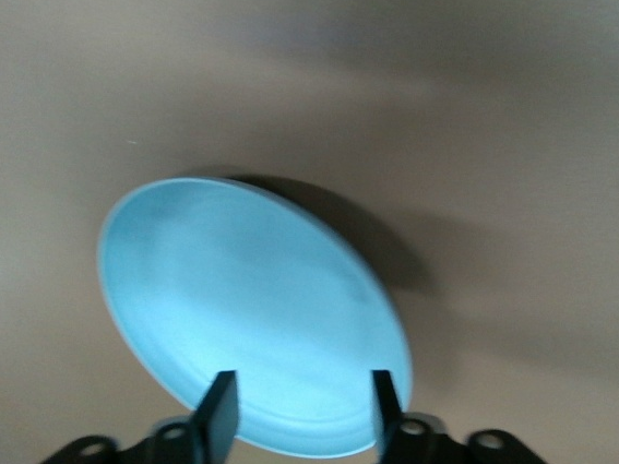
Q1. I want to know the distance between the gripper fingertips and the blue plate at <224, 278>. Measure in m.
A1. 0.116 metres

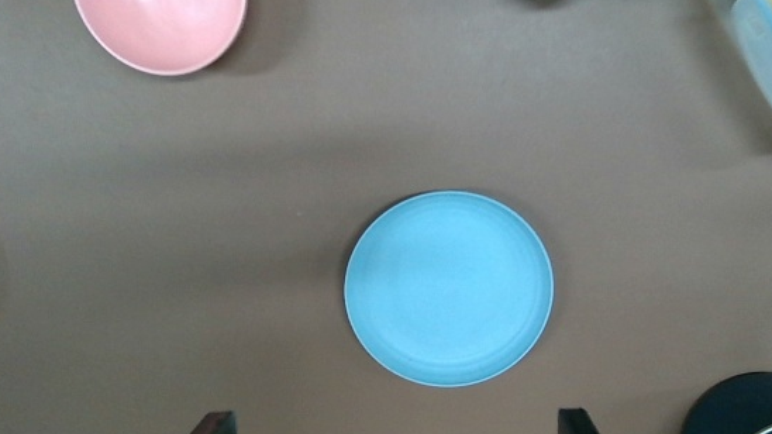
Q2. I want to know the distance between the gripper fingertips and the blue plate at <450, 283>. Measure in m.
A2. 0.379 metres

